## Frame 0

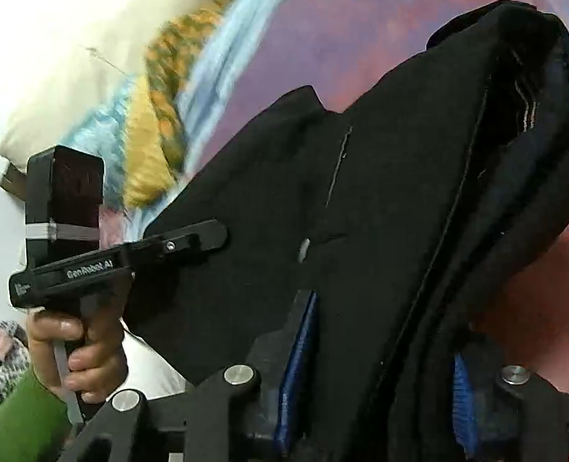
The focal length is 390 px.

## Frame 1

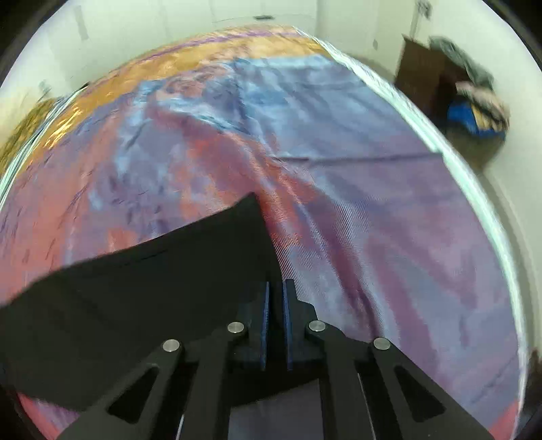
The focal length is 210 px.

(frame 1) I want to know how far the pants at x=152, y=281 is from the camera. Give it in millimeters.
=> I'd estimate 115 mm.
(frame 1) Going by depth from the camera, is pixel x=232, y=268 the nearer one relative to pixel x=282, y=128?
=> yep
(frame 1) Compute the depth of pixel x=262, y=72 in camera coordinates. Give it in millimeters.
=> Roughly 272 mm from the viewpoint.
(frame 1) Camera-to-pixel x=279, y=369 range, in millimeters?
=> It's roughly 90 mm from the lens.
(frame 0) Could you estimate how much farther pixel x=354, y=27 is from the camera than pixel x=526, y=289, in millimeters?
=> Close to 278 mm.
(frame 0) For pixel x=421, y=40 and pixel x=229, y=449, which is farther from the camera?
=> The farther one is pixel x=421, y=40.
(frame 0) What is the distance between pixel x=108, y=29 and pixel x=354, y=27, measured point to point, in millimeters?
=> approx 924 mm
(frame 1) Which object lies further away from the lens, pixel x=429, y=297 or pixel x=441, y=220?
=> Looks like pixel x=441, y=220.
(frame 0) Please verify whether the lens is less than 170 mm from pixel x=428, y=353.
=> yep
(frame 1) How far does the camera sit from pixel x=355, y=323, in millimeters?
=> About 110 mm from the camera.
